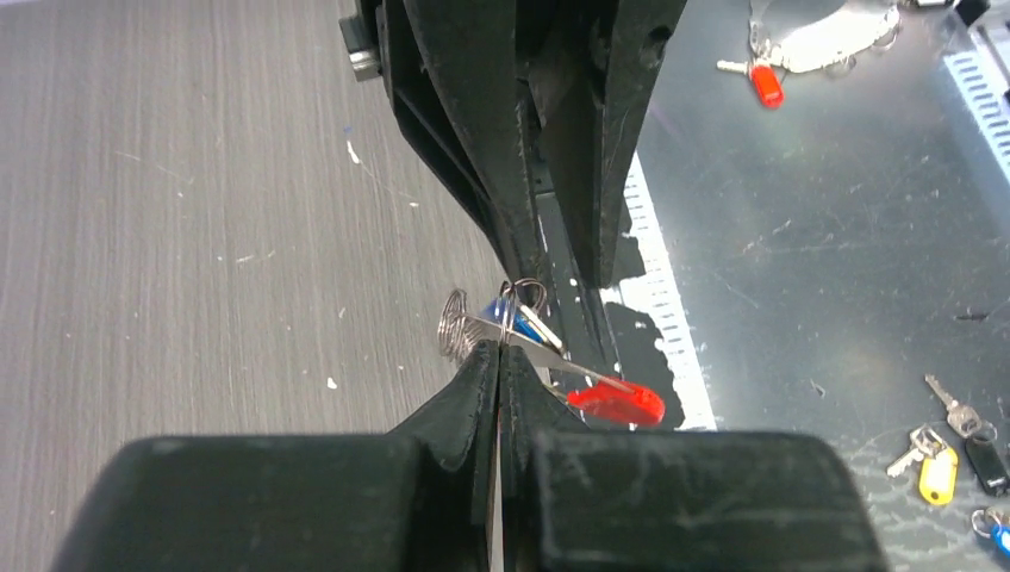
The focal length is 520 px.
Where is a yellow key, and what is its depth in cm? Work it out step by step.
Location: (937, 477)
Edge pixels: (933, 504), (942, 449)
Size in the image = sqrt((942 - 933)^2 + (504 - 449)^2) = 56 px
Real size: about 4.4 cm
Depth = focal length * real size / size in the image = 520 * 4.4 / 56 = 40.9 cm
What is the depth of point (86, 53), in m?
0.57
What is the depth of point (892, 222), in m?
0.47
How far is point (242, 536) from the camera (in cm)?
3.1
